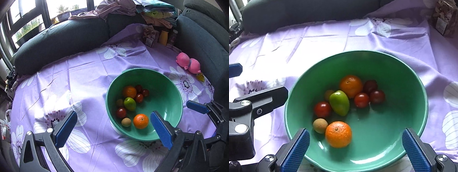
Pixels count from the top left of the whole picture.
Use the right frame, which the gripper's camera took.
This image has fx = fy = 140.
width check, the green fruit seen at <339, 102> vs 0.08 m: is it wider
No
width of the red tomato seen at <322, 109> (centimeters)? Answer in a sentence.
A grasp on the red tomato seen at <322, 109> requires a jaw opening of about 3.1 cm.
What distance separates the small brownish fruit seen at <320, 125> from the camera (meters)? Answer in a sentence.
Along the camera's viewing axis, the small brownish fruit seen at <320, 125> is 0.224 m out.
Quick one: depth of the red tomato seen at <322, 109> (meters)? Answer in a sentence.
Looking through the camera, the red tomato seen at <322, 109> is about 0.240 m away.
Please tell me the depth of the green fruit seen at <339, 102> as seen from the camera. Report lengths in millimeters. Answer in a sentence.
From the lens, the green fruit seen at <339, 102> is about 236 mm away.
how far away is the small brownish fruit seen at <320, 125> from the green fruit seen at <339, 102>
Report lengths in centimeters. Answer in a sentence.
The distance of the green fruit seen at <339, 102> from the small brownish fruit seen at <320, 125> is about 5.1 cm.
